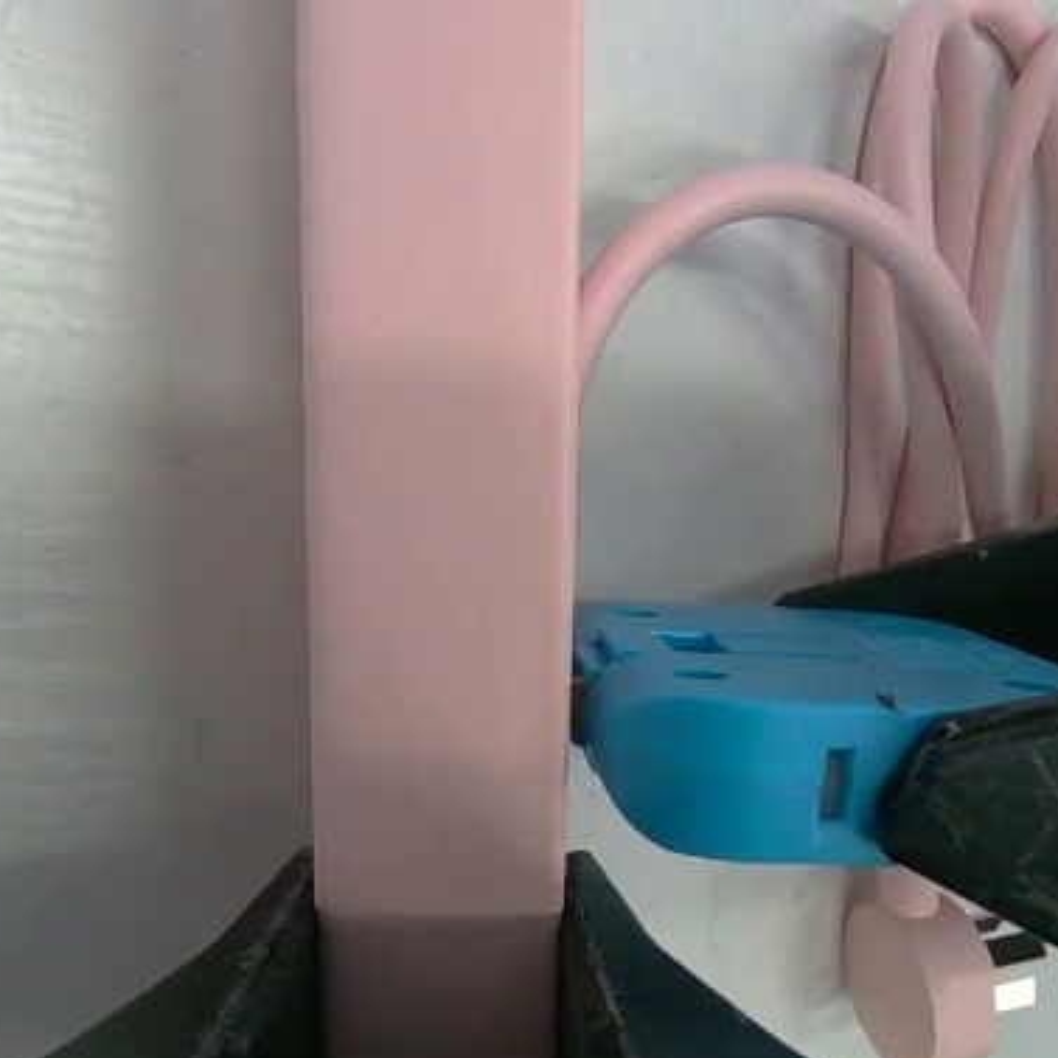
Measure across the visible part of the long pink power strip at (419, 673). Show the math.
Actual span ~ 2.5 cm
Opposite edges: (312, 673), (565, 673)
Apparent span = 565 - 312 = 253 px
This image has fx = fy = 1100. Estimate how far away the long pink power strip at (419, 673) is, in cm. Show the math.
Depth = focal length * actual span / apparent span = 1100 * 2.5 / 253 = 10.9 cm
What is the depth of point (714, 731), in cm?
10.3
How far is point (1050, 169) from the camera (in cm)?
21.9
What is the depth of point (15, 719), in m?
0.133
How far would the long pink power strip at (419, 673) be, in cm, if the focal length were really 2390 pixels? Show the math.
Depth = focal length * actual span / apparent span = 2390 * 2.5 / 253 = 23.6 cm
